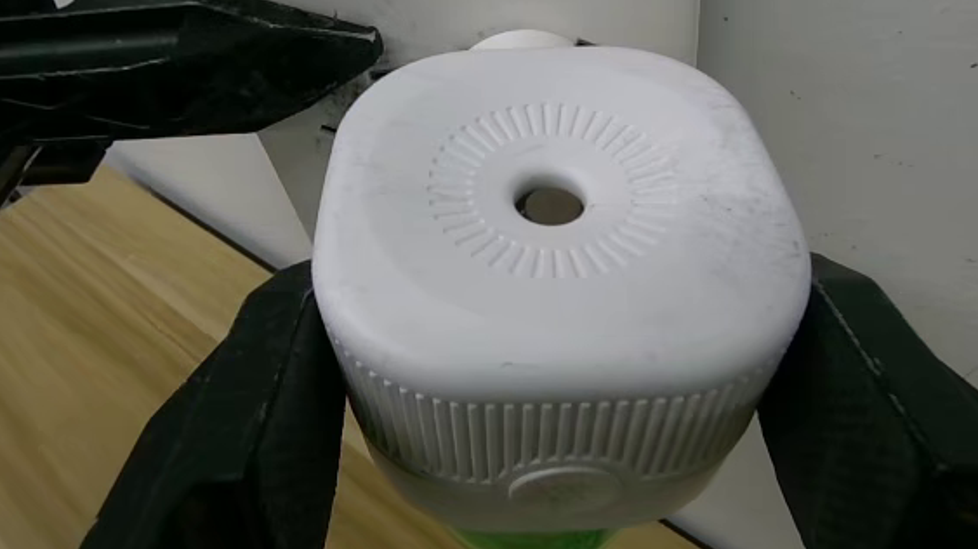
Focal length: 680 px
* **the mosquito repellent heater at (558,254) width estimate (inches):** 2.1
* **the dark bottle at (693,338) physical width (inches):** can't see any dark bottle
